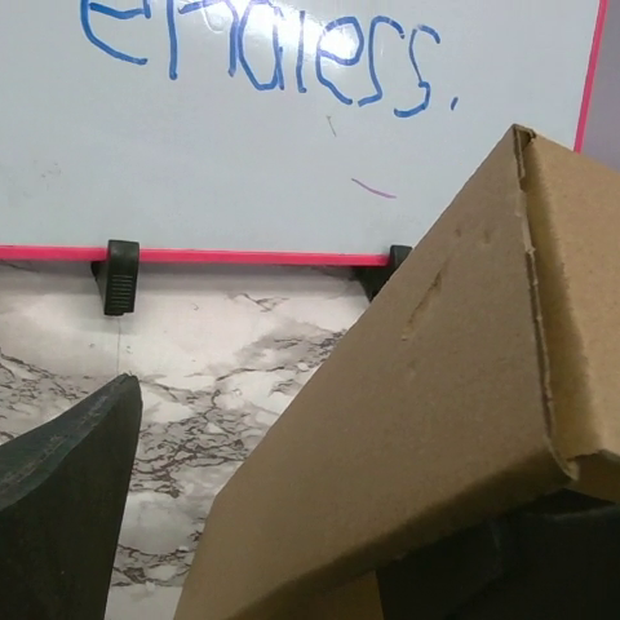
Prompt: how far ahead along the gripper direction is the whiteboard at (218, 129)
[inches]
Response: 5.8

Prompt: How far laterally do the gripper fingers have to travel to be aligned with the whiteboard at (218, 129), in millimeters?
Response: left: 15

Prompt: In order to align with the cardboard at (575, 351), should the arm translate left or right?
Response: right

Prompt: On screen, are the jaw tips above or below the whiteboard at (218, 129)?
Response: below

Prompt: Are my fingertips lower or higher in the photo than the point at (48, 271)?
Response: lower

